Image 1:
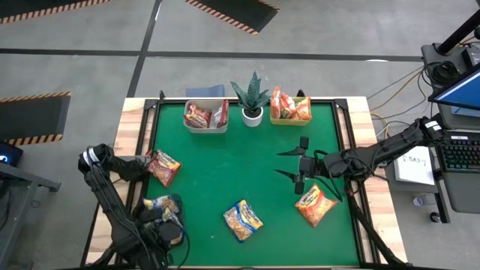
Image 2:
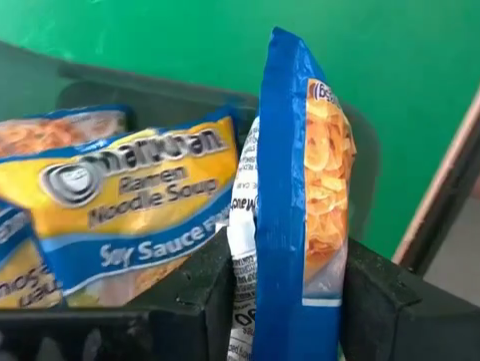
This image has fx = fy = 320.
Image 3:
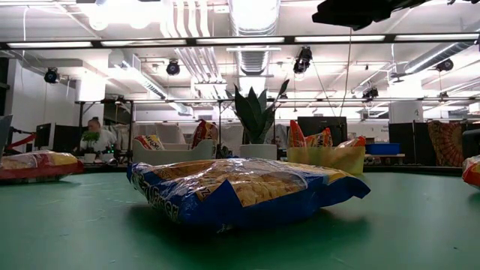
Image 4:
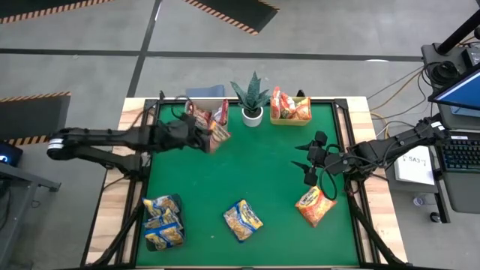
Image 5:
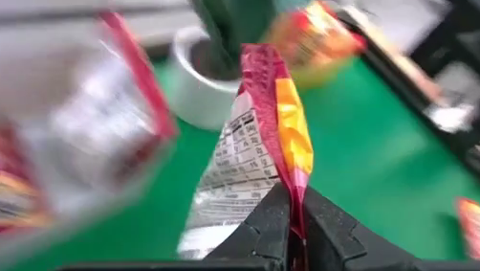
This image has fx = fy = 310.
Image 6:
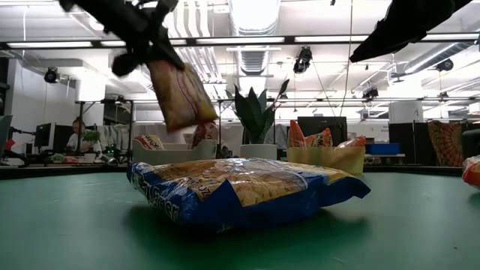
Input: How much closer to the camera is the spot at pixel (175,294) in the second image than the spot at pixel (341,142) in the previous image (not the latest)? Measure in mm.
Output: 398 mm
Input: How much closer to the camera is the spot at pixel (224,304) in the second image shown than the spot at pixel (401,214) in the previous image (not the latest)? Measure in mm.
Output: 344 mm
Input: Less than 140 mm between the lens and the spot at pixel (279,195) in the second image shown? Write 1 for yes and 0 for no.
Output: 1
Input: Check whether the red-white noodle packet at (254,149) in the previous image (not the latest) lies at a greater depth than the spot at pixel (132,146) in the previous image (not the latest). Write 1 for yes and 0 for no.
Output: 0
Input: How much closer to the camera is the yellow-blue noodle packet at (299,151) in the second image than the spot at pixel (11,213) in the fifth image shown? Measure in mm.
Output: 136 mm
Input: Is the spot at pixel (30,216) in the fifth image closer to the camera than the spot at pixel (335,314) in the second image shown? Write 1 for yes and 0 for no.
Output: 0
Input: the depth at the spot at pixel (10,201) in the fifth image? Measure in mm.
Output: 219 mm
